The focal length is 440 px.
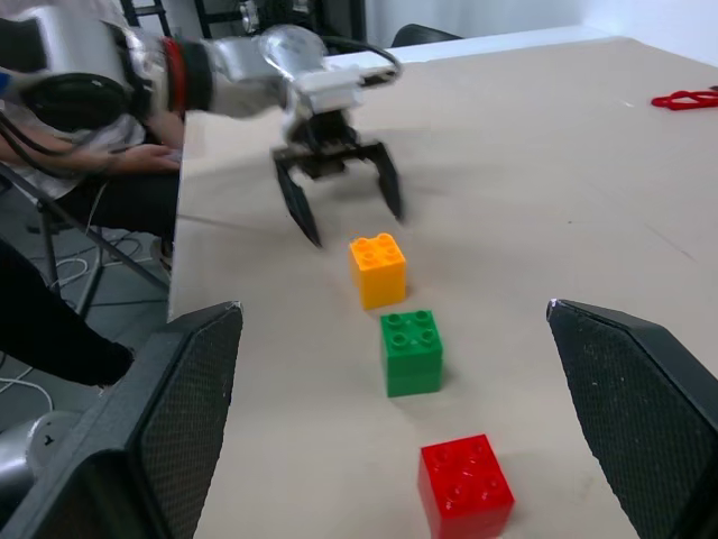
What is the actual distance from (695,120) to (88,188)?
3.609ft

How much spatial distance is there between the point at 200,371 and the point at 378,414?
183 millimetres

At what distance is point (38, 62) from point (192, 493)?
32.3 centimetres

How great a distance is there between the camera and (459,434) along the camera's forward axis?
230mm

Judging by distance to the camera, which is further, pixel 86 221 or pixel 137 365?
pixel 86 221

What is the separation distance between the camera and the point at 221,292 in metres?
0.33

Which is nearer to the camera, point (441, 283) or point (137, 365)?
point (137, 365)

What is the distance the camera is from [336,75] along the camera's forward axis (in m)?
0.31

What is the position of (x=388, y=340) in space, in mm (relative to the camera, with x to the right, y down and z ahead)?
(18, 37, 235)

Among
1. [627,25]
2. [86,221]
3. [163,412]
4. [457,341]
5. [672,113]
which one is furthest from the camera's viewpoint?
[86,221]

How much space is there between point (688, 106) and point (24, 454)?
31.71 inches

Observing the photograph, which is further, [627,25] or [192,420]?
[627,25]

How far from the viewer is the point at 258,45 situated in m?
0.36

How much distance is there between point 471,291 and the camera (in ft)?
1.02

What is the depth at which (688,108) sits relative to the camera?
1.796ft

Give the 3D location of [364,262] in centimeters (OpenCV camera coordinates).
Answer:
(0.7, -0.5, 28.9)

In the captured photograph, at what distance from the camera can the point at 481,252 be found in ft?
1.13

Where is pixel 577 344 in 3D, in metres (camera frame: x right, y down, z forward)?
(0.044, 0.015, 0.088)

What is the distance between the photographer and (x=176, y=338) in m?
0.07

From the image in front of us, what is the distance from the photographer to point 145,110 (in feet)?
1.10

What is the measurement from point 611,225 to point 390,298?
0.20 m

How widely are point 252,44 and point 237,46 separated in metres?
0.01

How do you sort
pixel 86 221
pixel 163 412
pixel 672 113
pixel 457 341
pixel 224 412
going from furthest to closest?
pixel 86 221, pixel 672 113, pixel 457 341, pixel 224 412, pixel 163 412
